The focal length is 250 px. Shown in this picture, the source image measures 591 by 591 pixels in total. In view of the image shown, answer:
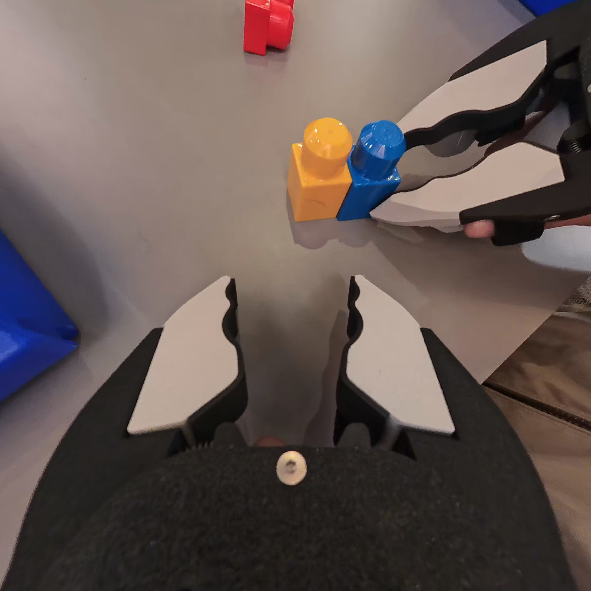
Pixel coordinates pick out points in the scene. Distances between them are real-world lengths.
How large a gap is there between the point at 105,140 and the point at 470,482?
0.262 m

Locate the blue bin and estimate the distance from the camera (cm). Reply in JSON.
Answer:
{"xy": [29, 319], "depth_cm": 10.1}

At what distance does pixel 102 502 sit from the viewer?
0.157 ft

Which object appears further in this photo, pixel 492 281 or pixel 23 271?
pixel 492 281

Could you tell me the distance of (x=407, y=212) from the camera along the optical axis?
0.152m

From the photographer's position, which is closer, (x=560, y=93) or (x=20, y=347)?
(x=20, y=347)

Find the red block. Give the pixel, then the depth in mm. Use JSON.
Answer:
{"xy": [268, 25], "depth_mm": 202}

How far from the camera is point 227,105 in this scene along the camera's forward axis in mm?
200

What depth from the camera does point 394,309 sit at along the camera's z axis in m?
0.100

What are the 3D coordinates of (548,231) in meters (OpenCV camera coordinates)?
(0.207, -0.052, 0.203)

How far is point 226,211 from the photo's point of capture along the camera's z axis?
17.5cm

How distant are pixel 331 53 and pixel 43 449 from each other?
0.359m

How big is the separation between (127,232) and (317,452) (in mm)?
175

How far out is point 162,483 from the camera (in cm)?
4.7

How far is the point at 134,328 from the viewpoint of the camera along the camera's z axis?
0.147 metres

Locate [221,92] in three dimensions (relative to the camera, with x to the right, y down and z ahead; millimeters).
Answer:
(-60, -167, 203)

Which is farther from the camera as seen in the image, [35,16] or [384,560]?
[35,16]

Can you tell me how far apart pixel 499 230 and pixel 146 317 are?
0.687 ft

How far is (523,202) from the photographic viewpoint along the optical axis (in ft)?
0.385
